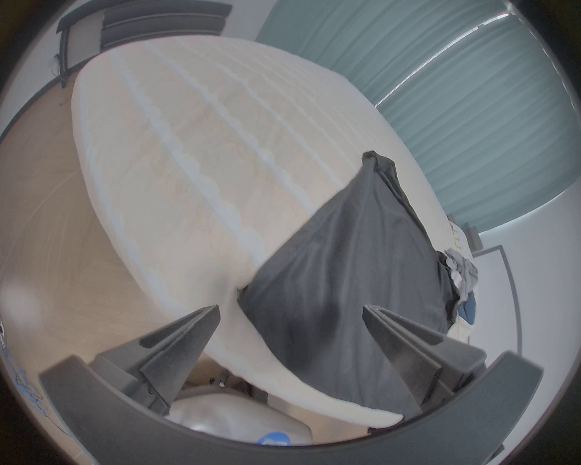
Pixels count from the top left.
Distance from camera: which is greater, the surface at column 377, row 142 or the surface at column 254, row 271?
surface at column 377, row 142
Along the viewing direction, how far away is the surface at column 363, row 127? Use metres. No need to be exact.
0.40
Let me know how far beyond the surface at column 205, row 334 the surface at column 414, row 147 sits along the viewing direction. Use metres. No need to be exact.
1.01
In this picture, how far from the camera is the surface at column 289, row 342? Use metres. No need to be exact.
0.11
Find the distance between the surface at column 185, row 182 and the camera. Use metres. No need to be exact.
0.11
